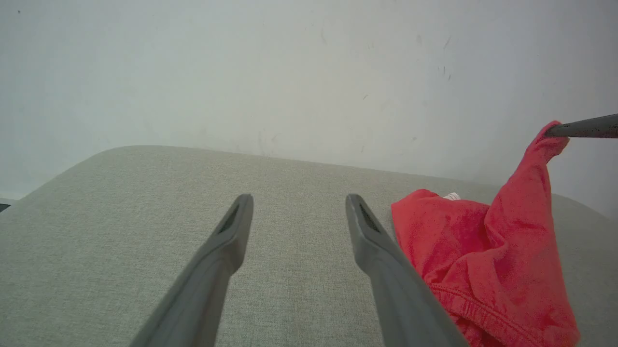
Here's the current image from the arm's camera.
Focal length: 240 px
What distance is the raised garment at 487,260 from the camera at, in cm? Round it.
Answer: around 21 centimetres
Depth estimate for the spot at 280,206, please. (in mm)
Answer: around 315 millimetres
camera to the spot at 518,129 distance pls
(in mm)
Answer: around 590 millimetres
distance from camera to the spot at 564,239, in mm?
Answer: around 340 millimetres
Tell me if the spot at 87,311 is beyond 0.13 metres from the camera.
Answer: yes
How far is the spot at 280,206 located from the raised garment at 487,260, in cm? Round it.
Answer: around 23 centimetres
